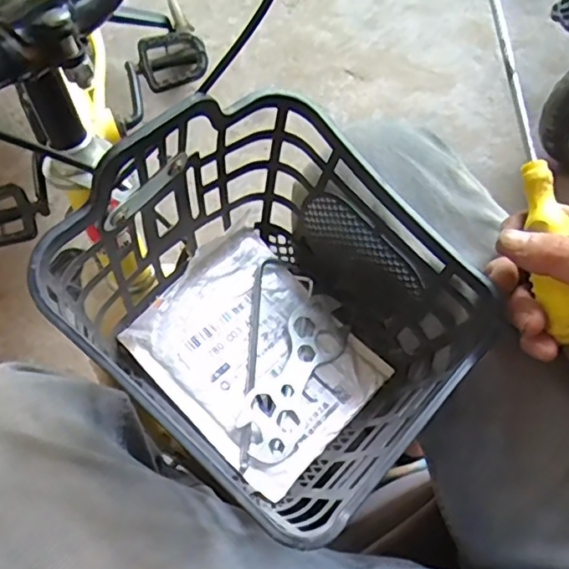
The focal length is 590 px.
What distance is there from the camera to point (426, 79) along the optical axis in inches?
40.05

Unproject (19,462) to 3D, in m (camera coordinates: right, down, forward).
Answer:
(-0.145, 0.097, 0.324)

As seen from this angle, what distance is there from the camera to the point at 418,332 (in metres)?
0.398

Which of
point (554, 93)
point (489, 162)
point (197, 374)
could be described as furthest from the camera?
point (489, 162)

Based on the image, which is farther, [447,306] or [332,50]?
[332,50]

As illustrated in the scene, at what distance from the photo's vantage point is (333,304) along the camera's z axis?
438 mm

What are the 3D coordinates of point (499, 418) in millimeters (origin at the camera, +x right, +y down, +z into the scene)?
(133, 83, 367)

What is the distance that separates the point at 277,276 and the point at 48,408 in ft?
0.596

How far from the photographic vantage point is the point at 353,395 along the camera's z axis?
41.3 centimetres

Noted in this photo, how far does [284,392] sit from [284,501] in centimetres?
7.0

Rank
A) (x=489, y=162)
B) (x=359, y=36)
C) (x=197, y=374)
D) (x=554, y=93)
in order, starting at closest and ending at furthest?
(x=197, y=374) < (x=554, y=93) < (x=489, y=162) < (x=359, y=36)

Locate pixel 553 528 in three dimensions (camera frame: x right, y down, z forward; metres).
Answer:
(0.161, 0.146, 0.353)

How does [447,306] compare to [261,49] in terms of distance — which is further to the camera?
[261,49]

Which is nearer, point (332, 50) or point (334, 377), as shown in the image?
point (334, 377)

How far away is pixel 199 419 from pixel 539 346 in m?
0.215

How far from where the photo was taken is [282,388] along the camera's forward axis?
405 millimetres

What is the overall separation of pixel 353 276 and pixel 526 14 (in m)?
0.974

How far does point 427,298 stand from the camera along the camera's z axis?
0.374 m

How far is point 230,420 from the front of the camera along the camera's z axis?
0.392 metres

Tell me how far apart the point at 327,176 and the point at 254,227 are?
0.088m

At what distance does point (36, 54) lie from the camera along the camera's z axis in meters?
0.276

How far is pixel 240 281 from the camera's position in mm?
434

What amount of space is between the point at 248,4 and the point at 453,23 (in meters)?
0.363
